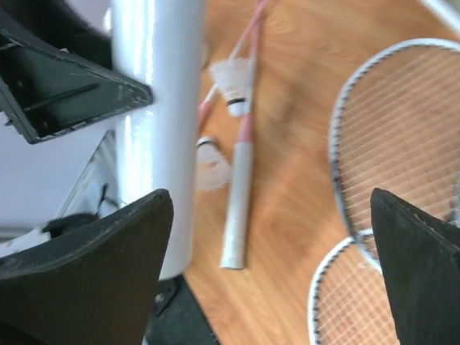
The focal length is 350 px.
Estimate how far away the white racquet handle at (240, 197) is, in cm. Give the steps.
Physical size ~ 16.4 cm
Edge pixels: (231, 268), (247, 142)
Size in pixels = sqrt((247 - 231)**2 + (268 - 142)**2) = 127 px
Depth = focal length * physical size / size in pixels = 350 * 16.4 / 127 = 45.2 cm
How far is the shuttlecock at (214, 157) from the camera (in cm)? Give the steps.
Physical size ~ 7.6 cm
Edge pixels: (214, 138), (214, 189)
Size in pixels = 189 - 138 = 51 px
Depth = focal length * physical size / size in pixels = 350 * 7.6 / 51 = 52.2 cm
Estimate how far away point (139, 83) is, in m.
0.24
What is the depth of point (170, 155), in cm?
27.2
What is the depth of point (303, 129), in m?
0.44
